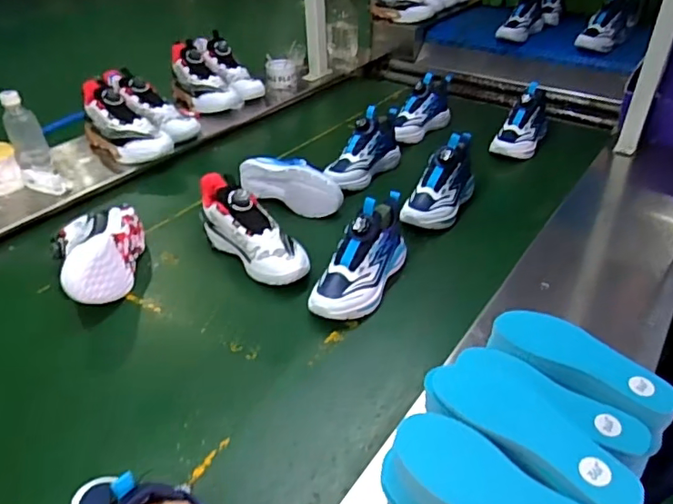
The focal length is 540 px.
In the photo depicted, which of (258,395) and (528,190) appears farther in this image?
(528,190)

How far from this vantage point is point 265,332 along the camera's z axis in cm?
78.6

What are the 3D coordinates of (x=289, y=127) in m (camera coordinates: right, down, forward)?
(-0.128, -0.348, 1.558)

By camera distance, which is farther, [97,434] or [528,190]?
[528,190]

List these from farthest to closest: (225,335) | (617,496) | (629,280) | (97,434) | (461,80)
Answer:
(461,80)
(629,280)
(225,335)
(97,434)
(617,496)

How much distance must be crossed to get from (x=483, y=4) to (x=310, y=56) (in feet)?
2.410

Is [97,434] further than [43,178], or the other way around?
[43,178]

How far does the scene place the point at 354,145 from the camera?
1096 millimetres

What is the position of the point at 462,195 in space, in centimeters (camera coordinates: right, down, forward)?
(23.9, -10.6, 102.0)

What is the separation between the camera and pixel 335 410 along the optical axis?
678 millimetres

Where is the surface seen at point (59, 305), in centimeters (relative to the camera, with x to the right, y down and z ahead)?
(-42.0, 8.3, 85.7)

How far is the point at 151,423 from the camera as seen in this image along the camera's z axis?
678 millimetres

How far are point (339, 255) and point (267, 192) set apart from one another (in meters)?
0.314

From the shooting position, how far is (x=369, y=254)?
2.680ft

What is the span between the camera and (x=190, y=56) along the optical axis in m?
1.372

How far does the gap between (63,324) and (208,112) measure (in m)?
0.677

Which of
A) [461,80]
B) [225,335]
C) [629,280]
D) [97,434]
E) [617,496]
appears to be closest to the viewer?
[617,496]

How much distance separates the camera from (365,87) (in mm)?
1590

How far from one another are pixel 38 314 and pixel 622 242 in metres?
1.208

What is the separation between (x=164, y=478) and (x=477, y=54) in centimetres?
144.4

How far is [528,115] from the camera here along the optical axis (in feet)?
3.870

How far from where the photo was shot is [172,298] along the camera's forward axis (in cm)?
86.6

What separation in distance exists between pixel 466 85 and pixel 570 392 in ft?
3.809
